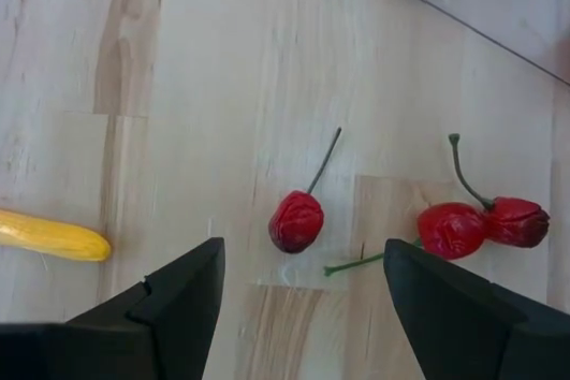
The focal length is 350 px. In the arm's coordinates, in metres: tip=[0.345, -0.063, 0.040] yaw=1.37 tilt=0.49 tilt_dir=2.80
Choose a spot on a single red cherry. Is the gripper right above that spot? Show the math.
Single red cherry: pixel (296, 220)
Where the gripper would land: (297, 250)
Error right in the picture ≈ -0.001 m
Error up in the picture ≈ 0.011 m
Picture right, in the arm's axes = (cos(yaw), sin(yaw)) = (cos(1.37), sin(1.37)) = (0.199, 0.980)
Picture up, in the arm's axes = (-sin(yaw), cos(yaw)) = (-0.980, 0.199)
Move = error right × picture right + error up × picture up = -0.001 × (0.199, 0.980) + 0.011 × (-0.980, 0.199) = (-0.011, 0.001) m
New position = tip + move = (0.345, -0.063) + (-0.011, 0.001) = (0.334, -0.062) m
Distance to move = √((-0.011)² + 0.001²) = 0.011 m
Lined up (within 0.02 m)? 0.011 < 0.02, so yes
